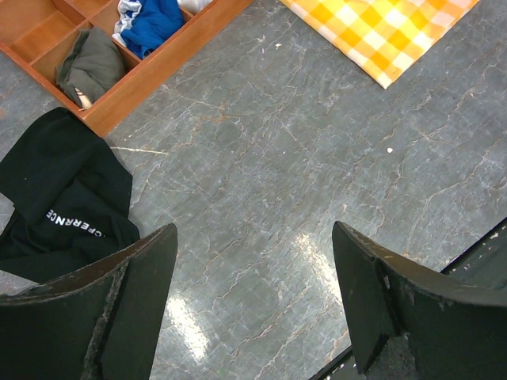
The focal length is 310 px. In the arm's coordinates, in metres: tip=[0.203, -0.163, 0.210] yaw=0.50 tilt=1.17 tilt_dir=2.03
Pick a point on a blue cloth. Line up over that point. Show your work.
Blue cloth: at (159, 20)
Where the gripper would land: (241, 261)
Error right in the image ≈ -0.098 m
Error up in the image ≈ 0.265 m
Image right, in the arm's axes = (cos(yaw), sin(yaw)) = (cos(0.50), sin(0.50)) = (0.878, 0.479)
Image up, in the arm's axes = (-sin(yaw), cos(yaw)) = (-0.479, 0.878)
Move = error right × image right + error up × image up = -0.098 × (0.878, 0.479) + 0.265 × (-0.479, 0.878) = (-0.213, 0.186) m
New position = tip + move = (0.203, -0.163) + (-0.213, 0.186) = (-0.010, 0.023) m
Distance to move = √((-0.213)² + 0.186²) = 0.283 m
Lined up before the move (within 0.02 m)? 0.283 ≥ 0.02, so no
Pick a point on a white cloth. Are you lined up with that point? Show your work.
White cloth: at (125, 21)
Where the gripper would land: (241, 261)
Error right in the image ≈ -0.141 m
Error up in the image ≈ 0.274 m
Image right, in the arm's axes = (cos(yaw), sin(yaw)) = (cos(0.50), sin(0.50)) = (0.878, 0.479)
Image up, in the arm's axes = (-sin(yaw), cos(yaw)) = (-0.479, 0.878)
Move = error right × image right + error up × image up = -0.141 × (0.878, 0.479) + 0.274 × (-0.479, 0.878) = (-0.255, 0.173) m
New position = tip + move = (0.203, -0.163) + (-0.255, 0.173) = (-0.052, 0.010) m
Distance to move = √((-0.255)² + 0.173²) = 0.308 m
Lined up (within 0.02 m)? 0.308 ≥ 0.02, so no
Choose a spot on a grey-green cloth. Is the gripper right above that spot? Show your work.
Grey-green cloth: at (92, 67)
Where the gripper would land: (241, 261)
Error right in the image ≈ -0.166 m
Error up in the image ≈ 0.203 m
Image right, in the arm's axes = (cos(yaw), sin(yaw)) = (cos(0.50), sin(0.50)) = (0.878, 0.479)
Image up, in the arm's axes = (-sin(yaw), cos(yaw)) = (-0.479, 0.878)
Move = error right × image right + error up × image up = -0.166 × (0.878, 0.479) + 0.203 × (-0.479, 0.878) = (-0.243, 0.099) m
New position = tip + move = (0.203, -0.163) + (-0.243, 0.099) = (-0.040, -0.064) m
Distance to move = √((-0.243)² + 0.099²) = 0.262 m
Lined up (within 0.02 m)? 0.262 ≥ 0.02, so no
